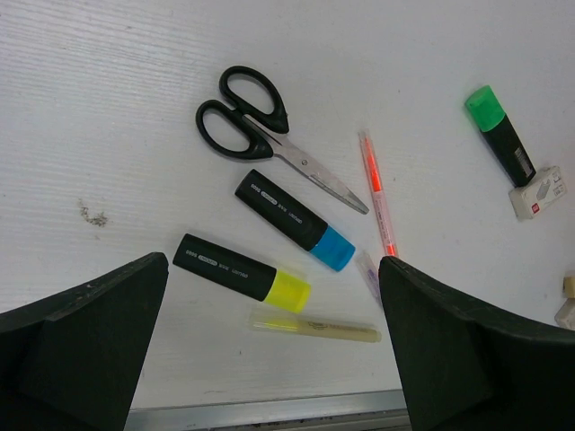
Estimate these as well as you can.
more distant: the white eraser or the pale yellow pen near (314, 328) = The white eraser.
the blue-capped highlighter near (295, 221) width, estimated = 2.7 centimetres.
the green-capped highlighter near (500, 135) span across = 2.7 centimetres.
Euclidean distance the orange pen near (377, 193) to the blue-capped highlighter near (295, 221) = 7.9 centimetres.
